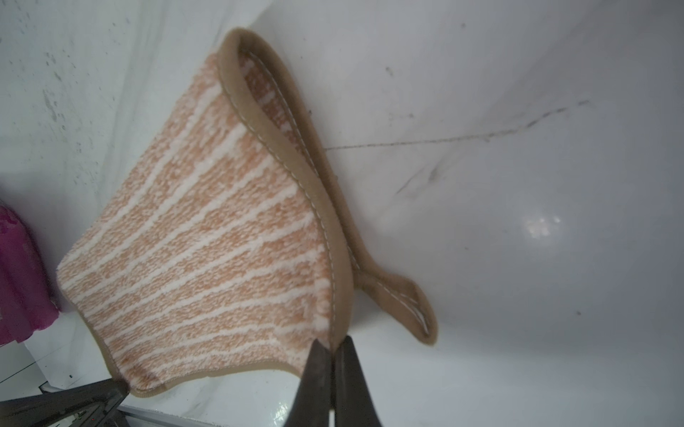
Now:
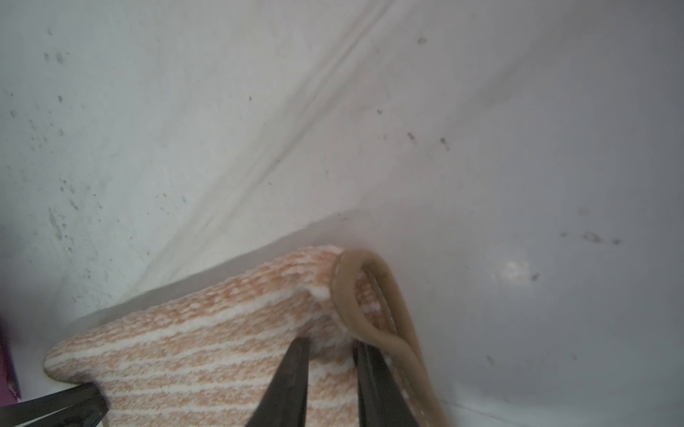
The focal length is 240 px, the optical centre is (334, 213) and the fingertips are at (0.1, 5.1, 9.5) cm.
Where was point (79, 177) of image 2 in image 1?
[56, 43]
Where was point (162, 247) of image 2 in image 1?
[122, 85]
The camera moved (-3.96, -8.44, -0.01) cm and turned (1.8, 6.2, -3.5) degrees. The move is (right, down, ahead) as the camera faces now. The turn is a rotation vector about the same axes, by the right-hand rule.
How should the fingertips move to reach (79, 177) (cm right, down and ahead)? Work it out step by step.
Match in image 1: (56, 43)
Lens distortion: small
Corrected for the turn = (56, 43) rotated by (-1.8, -6.2, 3.5) degrees = (8, 11)
Shift in y = 11 − 177 = -166 px
Pixels from centre = 11 − 213 = -202 px
Depth = (focal length × move down − pixels from centre × move ahead) ÷ shift = (240 × (-8.44) − (-202) × (-0.01)) ÷ (-166) = (-2025.6 − 2.02) ÷ (-166) = -2027.62 ÷ (-166) = 12.2 cm
Right of the camera = (x − centre x) × depth ÷ focal length = (79 − 334) × 12.2 ÷ 240 = -13.0 cm
Down from the camera = (y − centre y) × depth ÷ focal length = (177 − 213) × 12.2 ÷ 240 = -1.8 cm
From the fingertips = (right, down, depth) − fingertips = (-13.0, -1.8, 12.2) − (0.1, 5.1, 9.5) = (-13.1, -6.9, 2.7) cm
Between the fingers? no
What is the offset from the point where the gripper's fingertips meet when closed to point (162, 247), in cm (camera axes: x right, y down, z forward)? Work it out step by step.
Match in image 1: (122, 85)
Lens distortion: small
Corrected for the turn = (122, 85) rotated by (-1.8, -6.2, 3.5) degrees = (85, 67)
Shift in y = 67 − 247 = -180 px
Pixels from centre = 67 − 213 = -146 px
Depth = (focal length × move down − pixels from centre × move ahead) ÷ shift = (240 × (-8.44) − (-146) × (-0.01)) ÷ (-180) = (-2025.6 − 1.46) ÷ (-180) = -2027.06 ÷ (-180) = 11.3 cm
Right of the camera = (x − centre x) × depth ÷ focal length = (162 − 334) × 11.3 ÷ 240 = -8.1 cm
Down from the camera = (y − centre y) × depth ÷ focal length = (247 − 213) × 11.3 ÷ 240 = 1.6 cm
From the fingertips = (right, down, depth) − fingertips = (-8.1, 1.6, 11.3) − (0.1, 5.1, 9.5) = (-8.2, -3.5, 1.8) cm
Between the fingers? no
